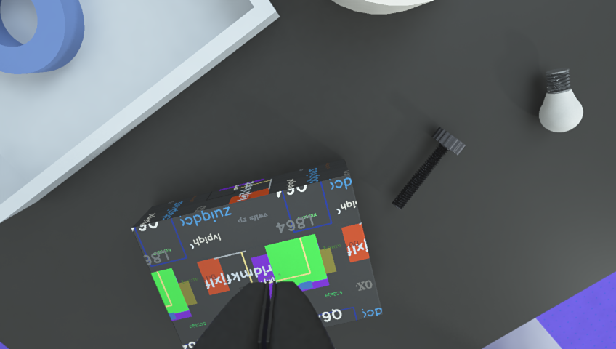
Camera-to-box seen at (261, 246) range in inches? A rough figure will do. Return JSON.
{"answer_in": 9}
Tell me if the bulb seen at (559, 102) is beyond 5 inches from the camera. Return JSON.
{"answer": true}
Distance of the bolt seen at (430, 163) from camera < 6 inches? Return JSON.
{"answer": false}
